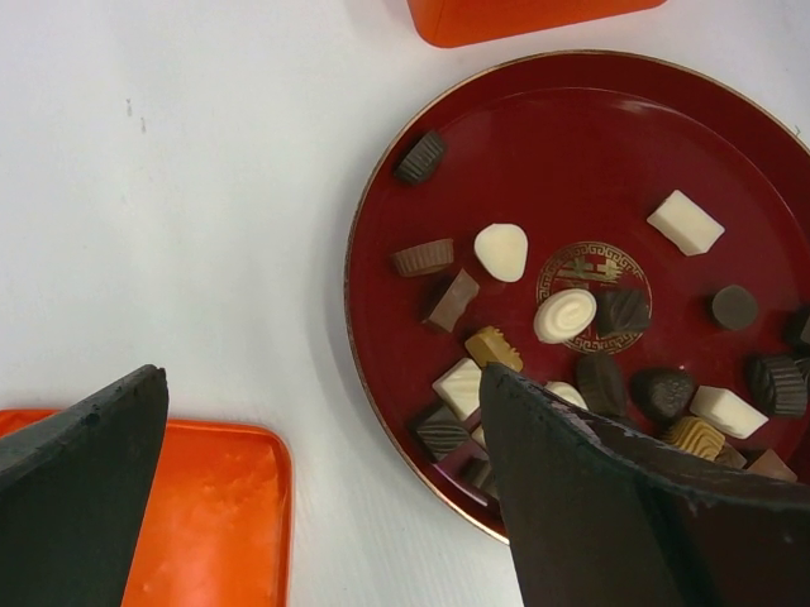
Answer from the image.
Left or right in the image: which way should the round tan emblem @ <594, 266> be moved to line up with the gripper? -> Left.
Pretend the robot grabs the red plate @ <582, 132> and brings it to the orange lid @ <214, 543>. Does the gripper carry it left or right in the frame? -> Left.
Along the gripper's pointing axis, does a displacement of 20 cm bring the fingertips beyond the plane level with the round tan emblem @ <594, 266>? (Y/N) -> Y.
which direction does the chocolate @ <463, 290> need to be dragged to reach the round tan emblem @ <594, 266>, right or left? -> Right.
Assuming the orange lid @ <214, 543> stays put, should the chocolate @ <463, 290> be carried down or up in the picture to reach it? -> Down.
